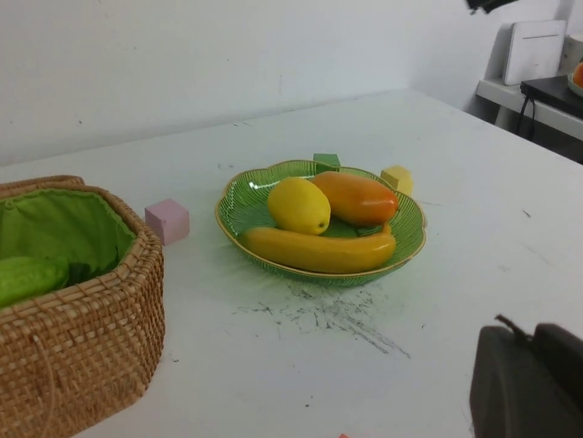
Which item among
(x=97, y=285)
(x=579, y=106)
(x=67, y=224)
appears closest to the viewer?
(x=97, y=285)

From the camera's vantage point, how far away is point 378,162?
88.5 centimetres

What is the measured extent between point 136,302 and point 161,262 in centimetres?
4.6

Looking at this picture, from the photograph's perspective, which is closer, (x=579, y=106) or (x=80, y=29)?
(x=80, y=29)

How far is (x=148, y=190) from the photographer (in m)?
0.746

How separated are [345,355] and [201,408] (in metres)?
0.146

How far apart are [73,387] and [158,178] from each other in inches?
16.41

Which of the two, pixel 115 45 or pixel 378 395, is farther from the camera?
pixel 115 45

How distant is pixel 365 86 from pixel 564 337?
1051 mm

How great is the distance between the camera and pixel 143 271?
1.349ft

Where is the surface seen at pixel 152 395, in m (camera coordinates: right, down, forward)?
(-0.116, 0.148, 0.462)

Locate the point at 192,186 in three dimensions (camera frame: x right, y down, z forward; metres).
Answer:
(-0.137, -0.045, 0.767)

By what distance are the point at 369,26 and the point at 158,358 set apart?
77.7 centimetres

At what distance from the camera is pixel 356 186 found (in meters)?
0.658

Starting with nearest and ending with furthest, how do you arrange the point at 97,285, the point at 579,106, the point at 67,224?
the point at 97,285 < the point at 67,224 < the point at 579,106

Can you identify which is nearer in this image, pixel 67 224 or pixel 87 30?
pixel 67 224

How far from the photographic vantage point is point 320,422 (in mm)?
460

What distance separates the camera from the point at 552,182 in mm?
888

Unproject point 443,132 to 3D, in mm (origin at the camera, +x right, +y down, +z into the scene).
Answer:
(286, -164, 1031)

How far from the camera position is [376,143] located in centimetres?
94.5

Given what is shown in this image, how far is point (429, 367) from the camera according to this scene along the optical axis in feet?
1.709

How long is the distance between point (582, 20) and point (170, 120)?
1199 mm

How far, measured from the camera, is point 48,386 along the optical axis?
15.10 inches
